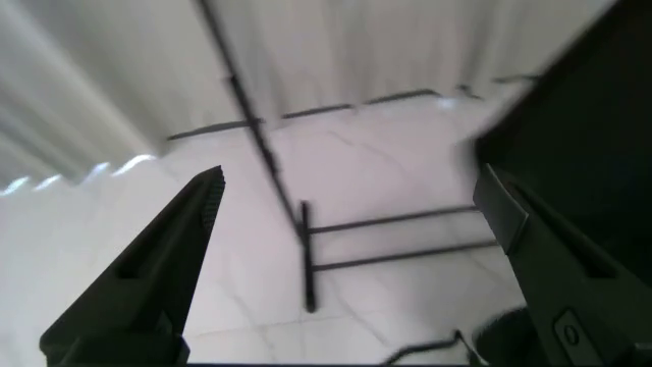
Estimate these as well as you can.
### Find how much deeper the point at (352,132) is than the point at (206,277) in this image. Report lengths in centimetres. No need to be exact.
My estimate is 31cm.

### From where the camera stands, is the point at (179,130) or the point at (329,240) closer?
The point at (329,240), it seems.

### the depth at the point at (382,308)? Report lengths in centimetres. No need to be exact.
Depth: 104cm.

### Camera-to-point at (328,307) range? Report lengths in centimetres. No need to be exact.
106cm or so.

